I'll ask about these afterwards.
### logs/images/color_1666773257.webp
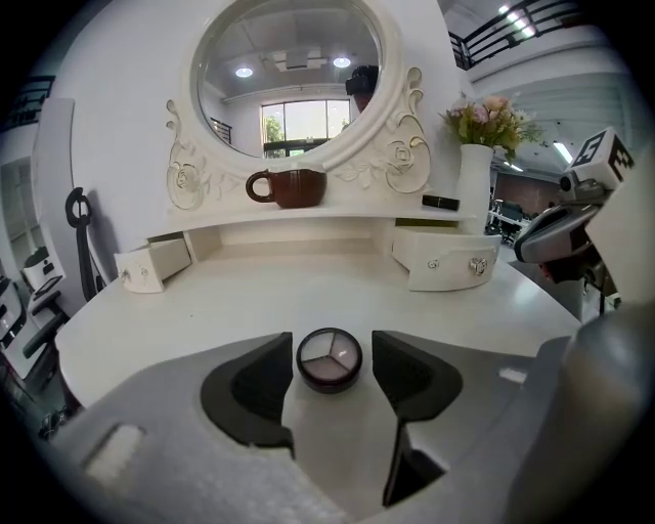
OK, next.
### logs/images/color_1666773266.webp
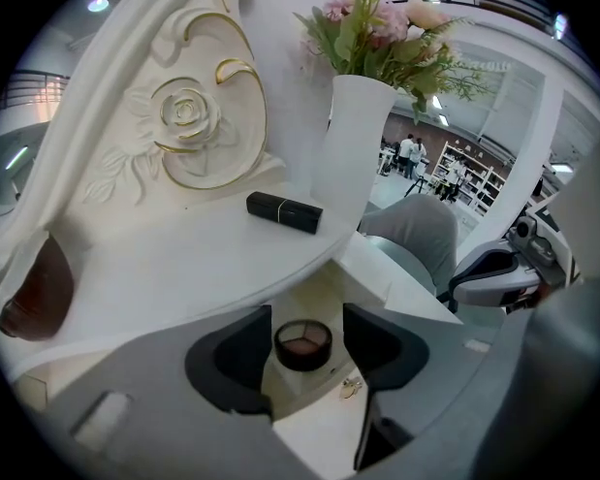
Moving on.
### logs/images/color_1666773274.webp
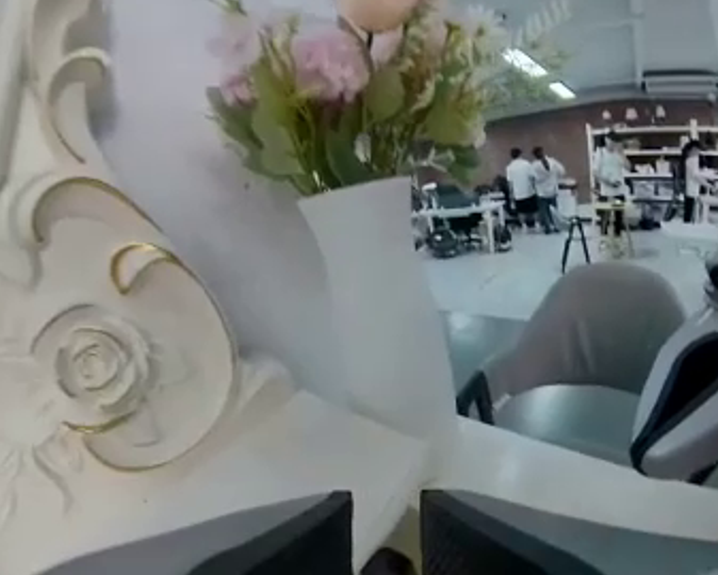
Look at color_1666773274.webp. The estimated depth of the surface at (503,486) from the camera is 21.5 centimetres.
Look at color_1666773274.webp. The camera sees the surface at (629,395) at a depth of 53.7 centimetres.
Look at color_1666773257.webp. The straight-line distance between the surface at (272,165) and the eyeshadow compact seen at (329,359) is 34.1 centimetres.
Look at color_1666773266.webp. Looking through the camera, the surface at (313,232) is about 13.4 centimetres away.
